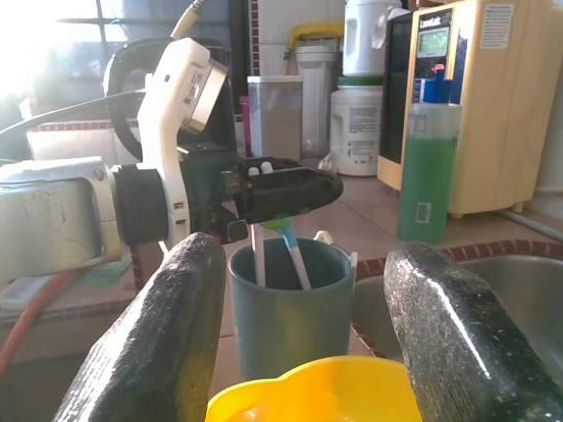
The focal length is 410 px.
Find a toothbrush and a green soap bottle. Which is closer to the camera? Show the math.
Toothbrush: pixel (257, 249), depth ≈ 28.6 cm
Green soap bottle: pixel (434, 119), depth ≈ 47.0 cm
Depths: 28.6 < 47.0
Closer: toothbrush
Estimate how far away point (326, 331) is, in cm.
25.3
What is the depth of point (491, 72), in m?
0.51
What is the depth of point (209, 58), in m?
0.22
